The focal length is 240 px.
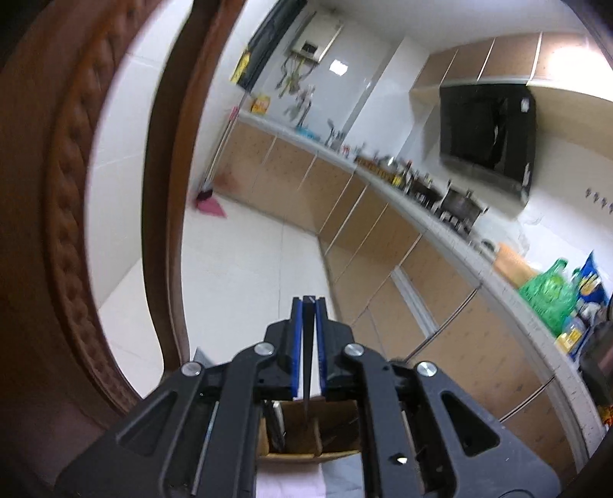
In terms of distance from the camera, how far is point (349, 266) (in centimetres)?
147.0

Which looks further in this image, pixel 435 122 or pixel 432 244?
pixel 435 122

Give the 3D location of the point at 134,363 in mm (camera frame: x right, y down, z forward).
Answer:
(-612, 427, 586)

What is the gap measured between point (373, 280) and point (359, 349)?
3.784 feet

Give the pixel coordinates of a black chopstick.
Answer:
[307, 356]

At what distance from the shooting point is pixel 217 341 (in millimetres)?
877

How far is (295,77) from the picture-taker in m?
1.979

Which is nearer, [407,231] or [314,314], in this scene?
[314,314]

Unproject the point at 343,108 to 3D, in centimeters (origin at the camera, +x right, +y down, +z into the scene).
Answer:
(37.4, -138.6, 212.3)

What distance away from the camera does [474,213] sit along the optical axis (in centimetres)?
107.5

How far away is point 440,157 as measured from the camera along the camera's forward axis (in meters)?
1.610

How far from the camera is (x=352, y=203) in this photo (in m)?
1.818

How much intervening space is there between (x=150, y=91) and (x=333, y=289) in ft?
4.853

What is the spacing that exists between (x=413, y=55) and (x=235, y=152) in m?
2.014

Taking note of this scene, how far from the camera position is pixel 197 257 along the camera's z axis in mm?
1237

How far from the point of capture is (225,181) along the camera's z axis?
201.0cm

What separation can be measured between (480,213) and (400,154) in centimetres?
123.2

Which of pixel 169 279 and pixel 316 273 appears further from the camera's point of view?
pixel 316 273

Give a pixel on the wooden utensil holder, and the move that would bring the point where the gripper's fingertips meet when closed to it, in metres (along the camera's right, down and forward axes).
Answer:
[302, 433], offset (-0.006, 0.222, 0.112)
